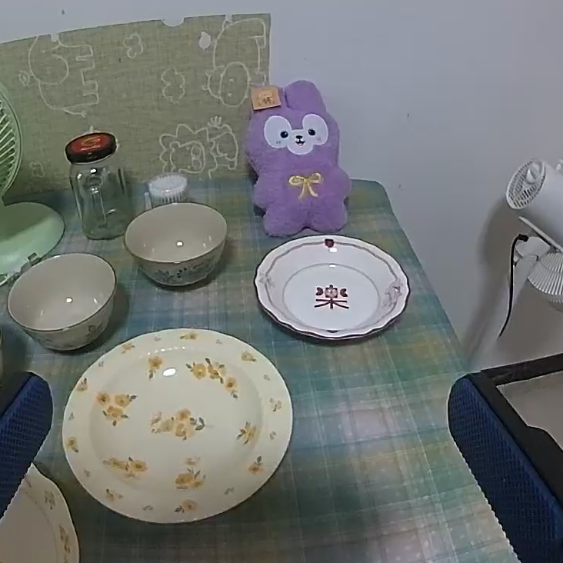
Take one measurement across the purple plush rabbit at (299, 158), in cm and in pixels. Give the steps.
Actual size: about 12.2 cm
Edges: (251, 165), (337, 153)
Size in pixels = sqrt((337 - 251)^2 + (165 - 153)^2) = 87 px
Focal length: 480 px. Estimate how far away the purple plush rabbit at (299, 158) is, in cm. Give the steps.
Depth = focal length * actual size / size in pixels = 480 * 12.2 / 87 = 67.3 cm
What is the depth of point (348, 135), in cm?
74.5
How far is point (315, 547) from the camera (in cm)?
31.7
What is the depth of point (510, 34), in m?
0.647
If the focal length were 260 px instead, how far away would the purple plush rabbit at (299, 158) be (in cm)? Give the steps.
Depth = focal length * actual size / size in pixels = 260 * 12.2 / 87 = 36.5 cm
